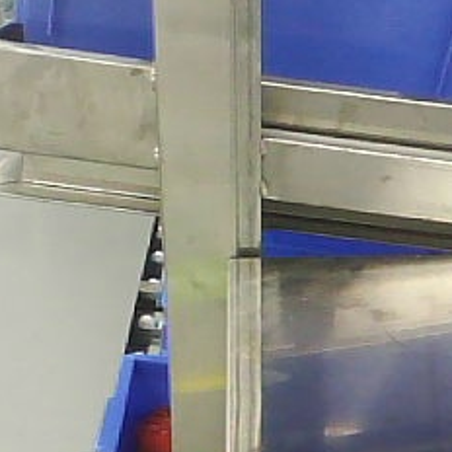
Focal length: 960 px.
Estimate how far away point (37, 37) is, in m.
0.703
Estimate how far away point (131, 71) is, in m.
0.620
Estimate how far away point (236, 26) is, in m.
0.566
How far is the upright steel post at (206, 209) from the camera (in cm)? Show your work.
Actual size: about 6.3 cm
Edges: (160, 209), (260, 209)
Apparent size = 260 - 160 = 100 px
Distance from the camera = focal length * actual size / apparent size = 960 * 6.3 / 100 = 60.5 cm
